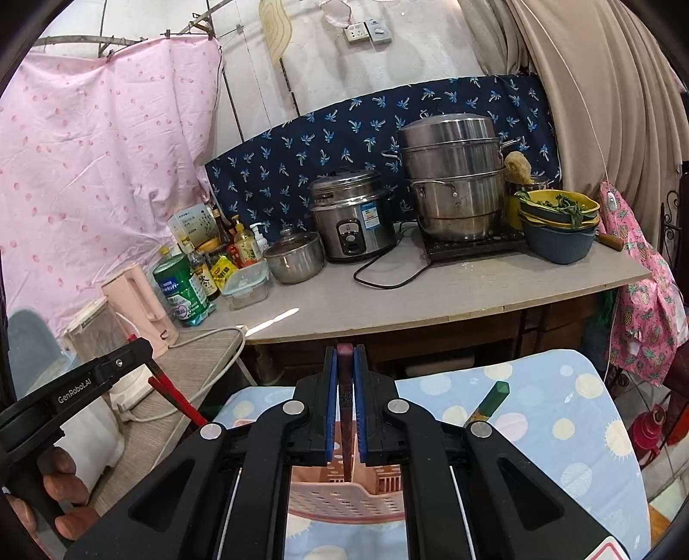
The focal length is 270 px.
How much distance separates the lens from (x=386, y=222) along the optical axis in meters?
0.79

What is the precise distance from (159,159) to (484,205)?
1088mm

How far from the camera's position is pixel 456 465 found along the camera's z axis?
5.9 cm

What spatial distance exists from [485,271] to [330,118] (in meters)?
0.75

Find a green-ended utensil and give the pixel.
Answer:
(491, 398)

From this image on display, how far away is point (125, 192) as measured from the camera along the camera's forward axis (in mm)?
614

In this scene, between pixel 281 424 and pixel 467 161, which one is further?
pixel 467 161

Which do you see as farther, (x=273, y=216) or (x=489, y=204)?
(x=273, y=216)

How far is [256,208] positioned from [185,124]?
0.52 meters

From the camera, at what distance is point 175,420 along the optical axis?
1.172 feet

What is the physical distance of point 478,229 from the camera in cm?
61.2

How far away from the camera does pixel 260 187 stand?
40.55 inches

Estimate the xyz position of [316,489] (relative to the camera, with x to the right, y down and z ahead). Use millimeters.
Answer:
(-25, 163, 172)

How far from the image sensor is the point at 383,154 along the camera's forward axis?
87.9 centimetres

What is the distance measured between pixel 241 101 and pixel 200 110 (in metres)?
0.20

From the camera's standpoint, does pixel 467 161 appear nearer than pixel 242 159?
Yes

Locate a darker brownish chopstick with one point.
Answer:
(346, 413)

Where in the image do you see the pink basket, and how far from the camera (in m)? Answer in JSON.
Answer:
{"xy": [345, 502], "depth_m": 0.189}

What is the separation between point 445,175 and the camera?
562 millimetres

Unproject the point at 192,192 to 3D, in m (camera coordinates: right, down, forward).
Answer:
(-0.660, -0.416, 0.951)
